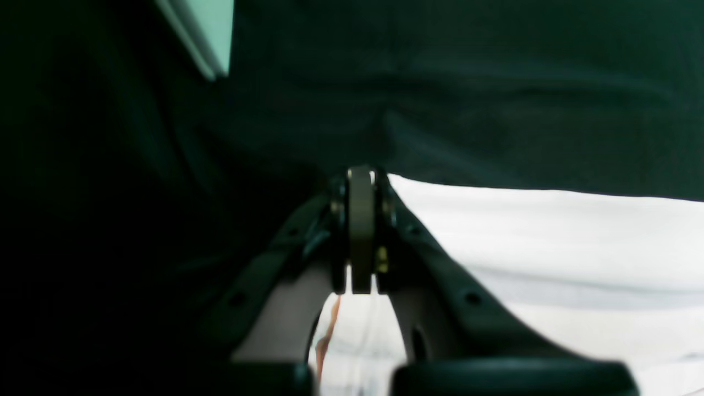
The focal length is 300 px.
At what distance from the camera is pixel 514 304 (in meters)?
0.231

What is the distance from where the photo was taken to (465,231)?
237 mm

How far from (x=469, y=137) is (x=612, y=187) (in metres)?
0.125

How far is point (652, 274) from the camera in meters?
0.231

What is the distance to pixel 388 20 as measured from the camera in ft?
0.867

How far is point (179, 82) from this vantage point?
22.8 cm

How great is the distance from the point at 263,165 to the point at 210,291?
0.318 feet

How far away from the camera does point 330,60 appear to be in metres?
0.252

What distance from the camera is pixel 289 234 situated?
3.35 inches

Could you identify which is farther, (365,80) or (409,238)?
(365,80)

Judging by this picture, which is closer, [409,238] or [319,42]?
[409,238]

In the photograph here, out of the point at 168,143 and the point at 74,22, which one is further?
the point at 168,143

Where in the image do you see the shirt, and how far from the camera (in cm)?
(550, 264), 23.6 cm

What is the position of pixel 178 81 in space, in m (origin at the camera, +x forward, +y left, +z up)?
(0.229, 0.138, 0.092)

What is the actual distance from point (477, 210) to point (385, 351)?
12.9 cm

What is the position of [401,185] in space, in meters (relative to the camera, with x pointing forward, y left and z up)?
(0.238, -0.035, 0.012)

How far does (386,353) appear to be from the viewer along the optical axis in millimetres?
216

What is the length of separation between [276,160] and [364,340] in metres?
0.148
